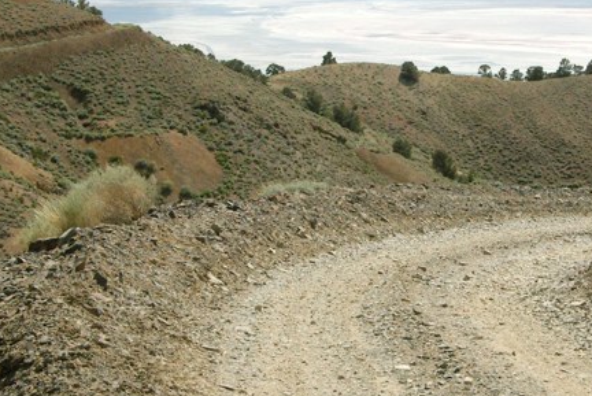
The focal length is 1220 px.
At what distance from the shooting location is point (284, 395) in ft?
34.3

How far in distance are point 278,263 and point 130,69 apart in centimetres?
4835

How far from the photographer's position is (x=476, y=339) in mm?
12500

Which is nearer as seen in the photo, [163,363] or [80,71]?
[163,363]

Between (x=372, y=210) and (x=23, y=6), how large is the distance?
167ft

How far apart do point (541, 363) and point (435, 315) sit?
2.34 meters

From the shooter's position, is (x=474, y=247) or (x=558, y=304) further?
(x=474, y=247)

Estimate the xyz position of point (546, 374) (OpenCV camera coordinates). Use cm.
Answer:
(229, 162, 1102)

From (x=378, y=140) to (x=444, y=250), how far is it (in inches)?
1806

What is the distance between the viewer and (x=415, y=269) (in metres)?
17.3

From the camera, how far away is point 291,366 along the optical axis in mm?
11503

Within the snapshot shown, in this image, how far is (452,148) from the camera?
7061cm

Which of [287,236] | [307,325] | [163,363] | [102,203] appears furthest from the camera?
[102,203]

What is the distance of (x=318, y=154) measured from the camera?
57.5 metres

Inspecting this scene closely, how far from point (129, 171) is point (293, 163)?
2725cm

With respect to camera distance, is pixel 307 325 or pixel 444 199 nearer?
pixel 307 325

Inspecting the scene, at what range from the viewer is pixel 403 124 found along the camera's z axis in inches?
2859

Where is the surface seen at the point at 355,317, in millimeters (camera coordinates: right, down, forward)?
(676, 1346, 13726)

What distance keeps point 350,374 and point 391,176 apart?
47.4 metres

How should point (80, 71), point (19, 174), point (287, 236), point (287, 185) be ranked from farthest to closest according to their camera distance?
point (80, 71) → point (19, 174) → point (287, 185) → point (287, 236)

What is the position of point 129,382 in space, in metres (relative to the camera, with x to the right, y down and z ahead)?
(-1.34, 1.50, 10.00)

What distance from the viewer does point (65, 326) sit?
1137 cm

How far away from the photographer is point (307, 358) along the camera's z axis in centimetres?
1182
